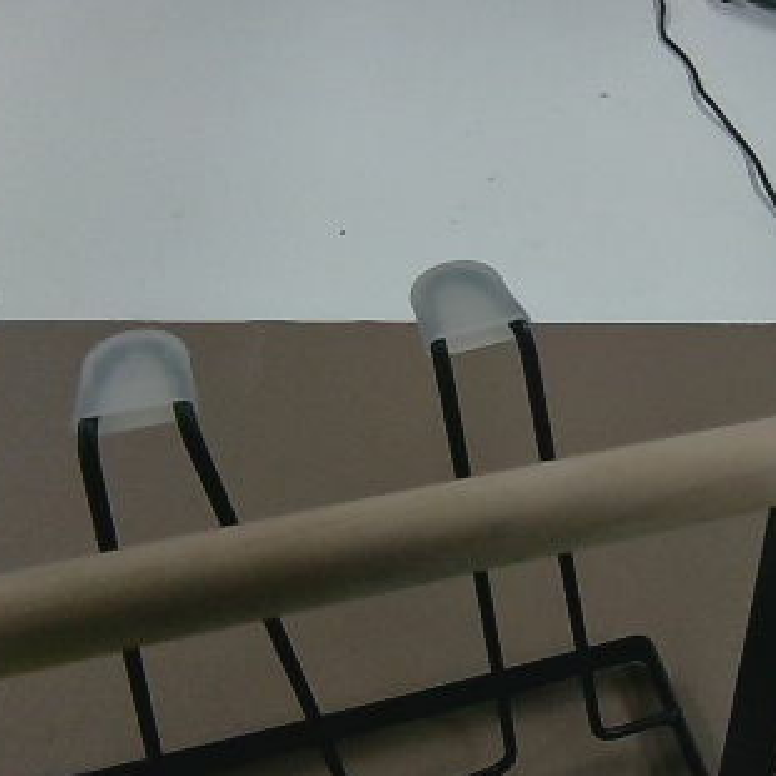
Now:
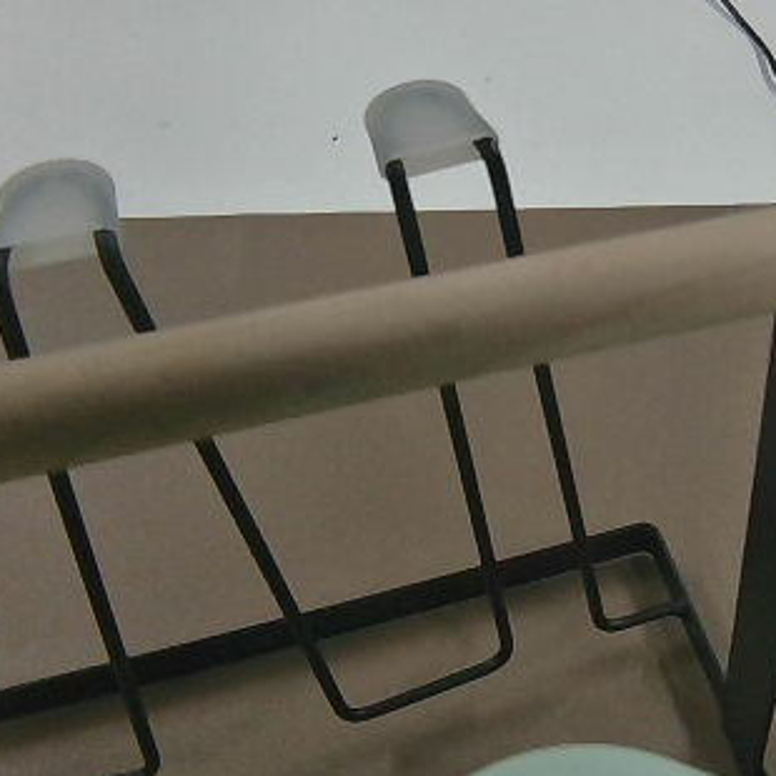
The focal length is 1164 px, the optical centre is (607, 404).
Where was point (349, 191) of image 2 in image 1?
[362, 297]
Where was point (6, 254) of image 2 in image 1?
[95, 422]
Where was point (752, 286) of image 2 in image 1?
[758, 489]
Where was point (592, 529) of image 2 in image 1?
[592, 640]
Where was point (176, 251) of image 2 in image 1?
[203, 360]
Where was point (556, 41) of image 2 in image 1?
[557, 143]
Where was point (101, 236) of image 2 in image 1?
[180, 407]
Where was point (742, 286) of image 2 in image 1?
[748, 487]
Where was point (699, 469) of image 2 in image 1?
[691, 582]
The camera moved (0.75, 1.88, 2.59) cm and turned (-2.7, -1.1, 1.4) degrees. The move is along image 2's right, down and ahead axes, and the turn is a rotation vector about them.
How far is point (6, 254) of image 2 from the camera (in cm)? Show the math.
In image 1: (95, 422)
Lens distortion: small
With the camera's turn undone = (95, 422) rotated by (2.7, 1.1, -1.4) degrees = (121, 379)
Shift in y = 379 - 254 = 125 px
Pixels from centre = 379 - 404 = -25 px
Depth = (focal length · move down - pixels from centre · move ahead) / shift = (1164 · 1.88 - (-25) · 2.59) / 125 = (2188.32 - (-64.75)) / 125 = 2253.07 / 125 = 18.0 cm
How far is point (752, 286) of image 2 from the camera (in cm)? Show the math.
In image 1: (758, 489)
Lens distortion: small
With the camera's turn undone = (758, 489) rotated by (2.7, 1.1, -1.4) degrees = (782, 430)
Shift in y = 430 - 286 = 144 px
Pixels from centre = 430 - 404 = 26 px
Depth = (focal length · move down - pixels from centre · move ahead) / shift = (1164 · 1.88 - 26 · 2.59) / 144 = (2188.32 - 67.34) / 144 = 2120.98 / 144 = 14.7 cm
